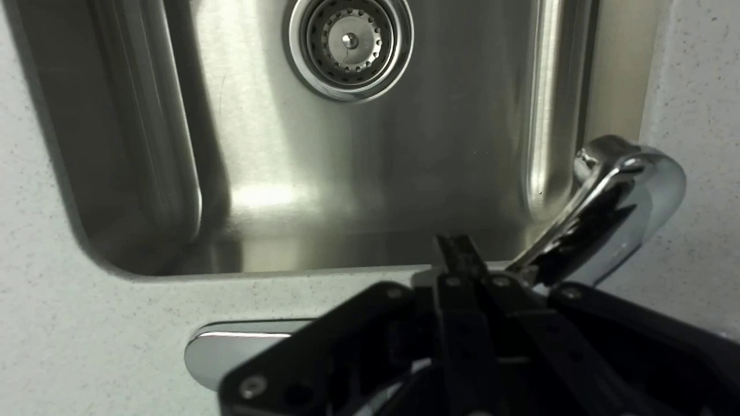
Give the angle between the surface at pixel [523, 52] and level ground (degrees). 29
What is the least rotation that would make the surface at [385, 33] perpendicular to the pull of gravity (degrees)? 19
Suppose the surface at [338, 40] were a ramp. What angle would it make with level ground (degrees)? 5
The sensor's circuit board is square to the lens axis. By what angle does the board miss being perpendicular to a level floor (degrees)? 71
